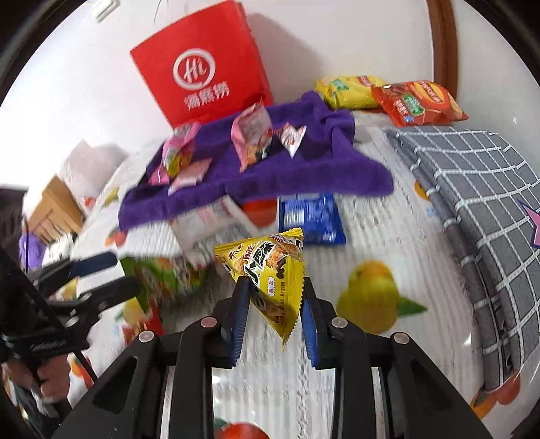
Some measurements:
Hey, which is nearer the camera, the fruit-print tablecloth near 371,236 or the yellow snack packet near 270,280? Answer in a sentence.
Between the fruit-print tablecloth near 371,236 and the yellow snack packet near 270,280, the lens is nearest to the yellow snack packet.
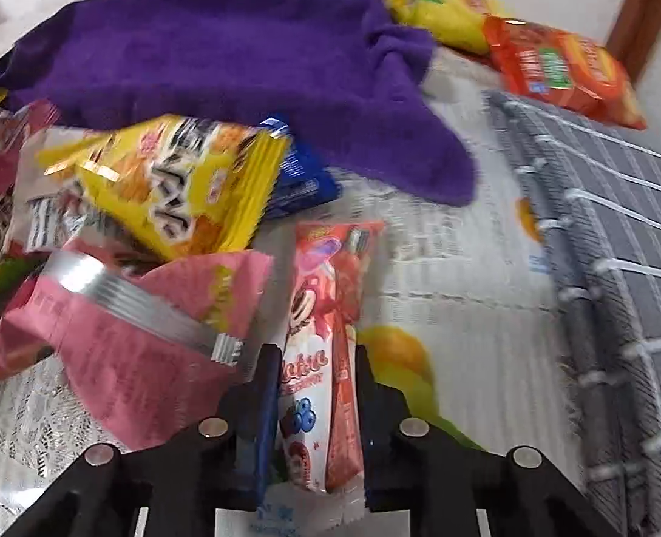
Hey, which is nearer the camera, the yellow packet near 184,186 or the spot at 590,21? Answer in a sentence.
Between the yellow packet near 184,186 and the spot at 590,21, the lens is nearest to the yellow packet near 184,186.
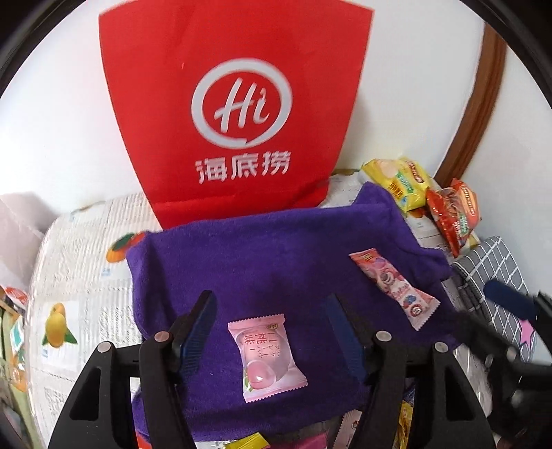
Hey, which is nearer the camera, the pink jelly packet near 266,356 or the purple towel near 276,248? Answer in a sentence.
Between the pink jelly packet near 266,356 and the purple towel near 276,248, the lens is nearest to the pink jelly packet.
